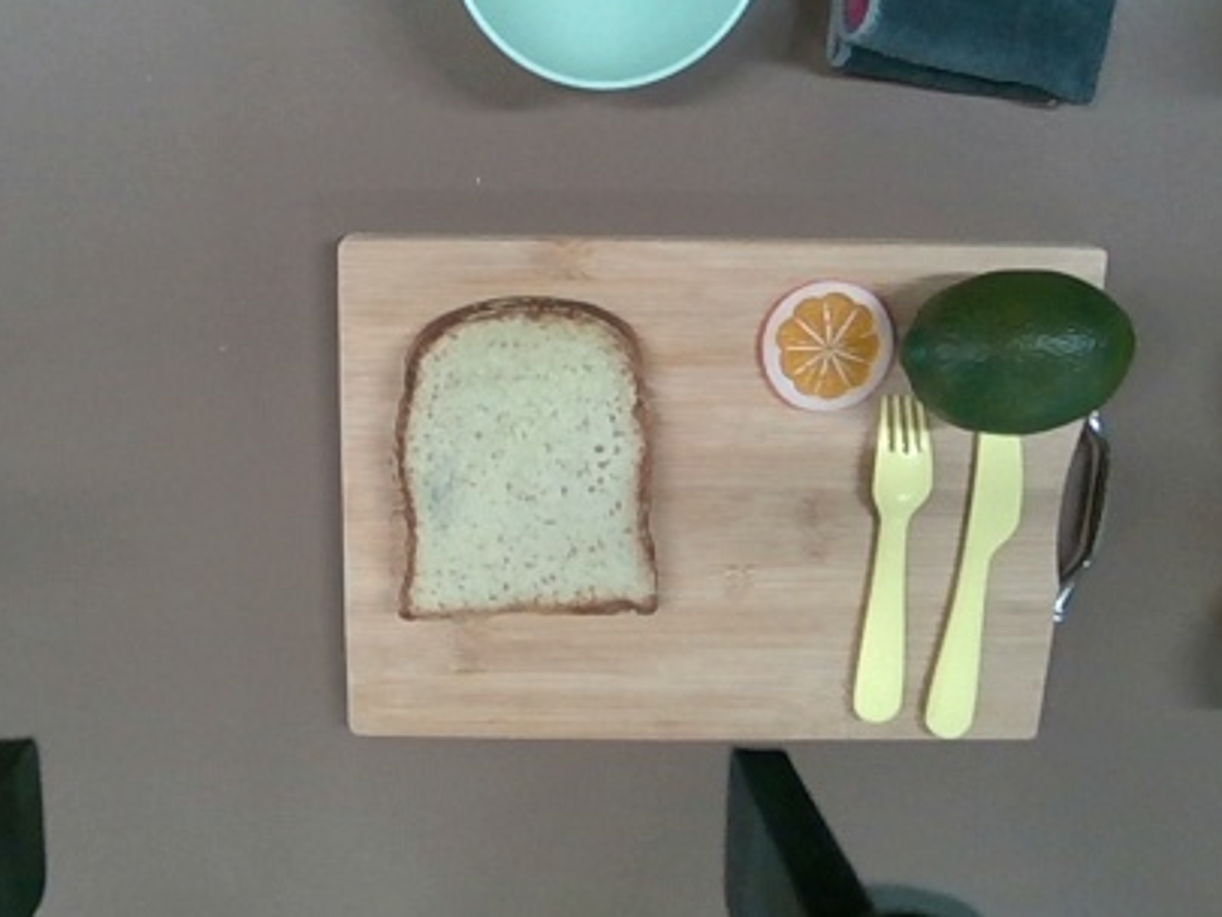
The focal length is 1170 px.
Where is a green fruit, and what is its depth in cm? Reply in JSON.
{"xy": [1018, 354], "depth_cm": 44.8}
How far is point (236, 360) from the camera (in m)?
0.525
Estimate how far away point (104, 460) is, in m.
0.537
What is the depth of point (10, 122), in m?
0.501
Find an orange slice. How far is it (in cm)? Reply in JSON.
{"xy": [831, 330], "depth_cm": 50.2}
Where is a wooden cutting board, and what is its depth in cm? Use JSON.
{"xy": [761, 511], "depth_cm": 52.8}
